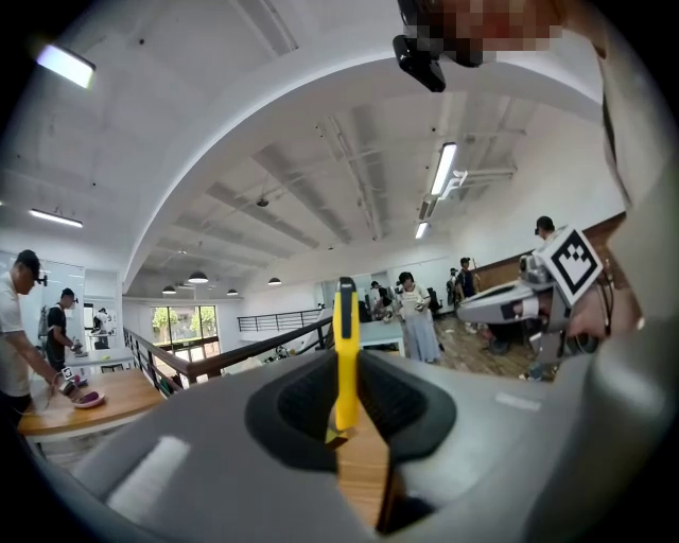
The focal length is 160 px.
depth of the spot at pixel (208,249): 4.44 meters
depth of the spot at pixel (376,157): 2.40 meters
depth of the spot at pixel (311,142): 2.05 meters
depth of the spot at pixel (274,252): 5.91 meters
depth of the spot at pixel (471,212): 3.66 meters
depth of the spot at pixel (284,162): 2.36 meters
